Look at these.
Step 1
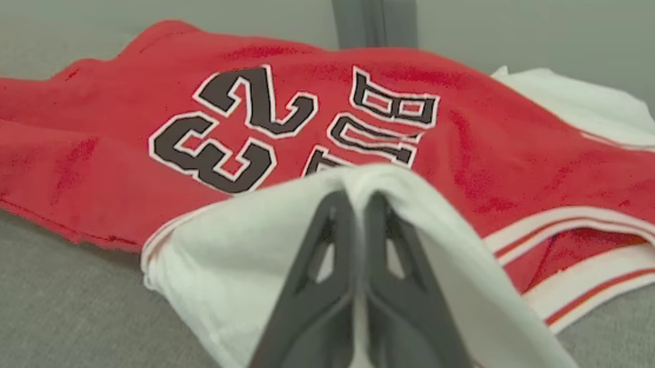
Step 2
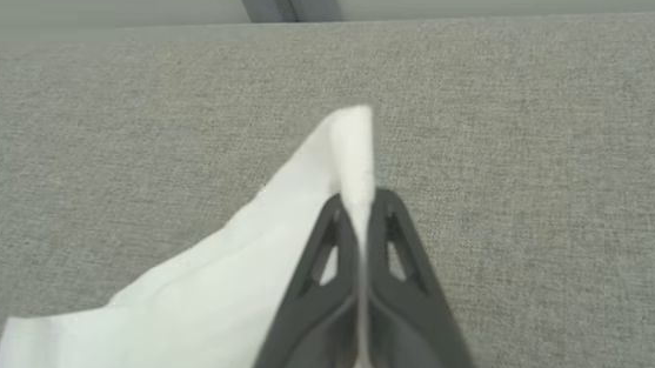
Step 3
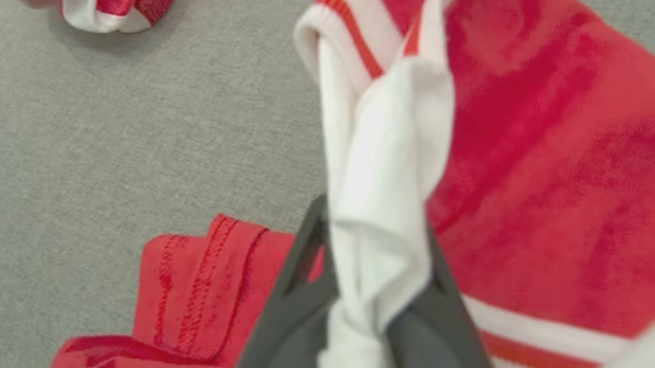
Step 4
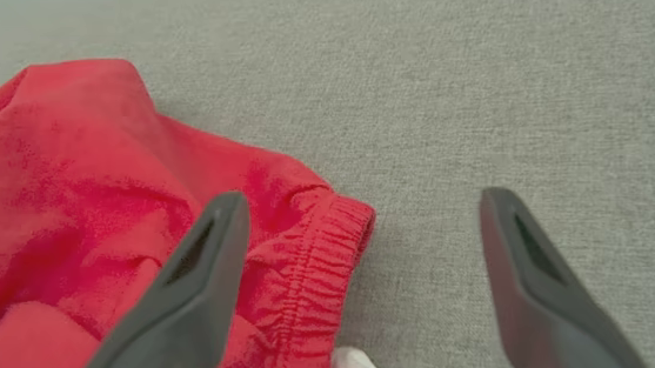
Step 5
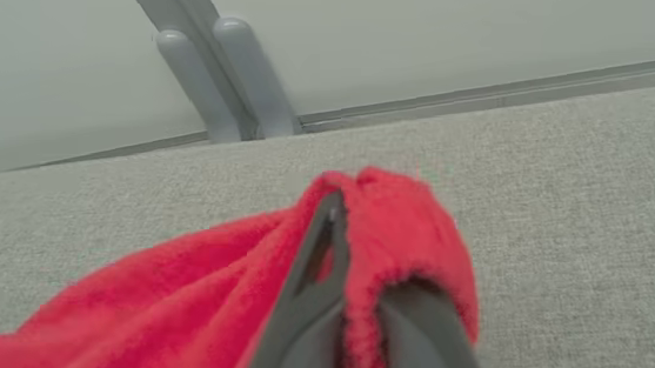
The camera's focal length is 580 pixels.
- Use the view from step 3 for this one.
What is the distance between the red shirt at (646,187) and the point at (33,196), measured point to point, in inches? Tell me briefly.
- Somewhere around 11.7 inches.
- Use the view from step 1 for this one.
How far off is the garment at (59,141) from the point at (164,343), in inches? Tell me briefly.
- approx 4.7 inches
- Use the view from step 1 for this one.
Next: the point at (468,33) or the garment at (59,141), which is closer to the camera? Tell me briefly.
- The garment at (59,141) sits closer.
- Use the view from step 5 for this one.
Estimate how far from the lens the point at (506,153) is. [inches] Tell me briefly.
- Maybe 10.4 inches.
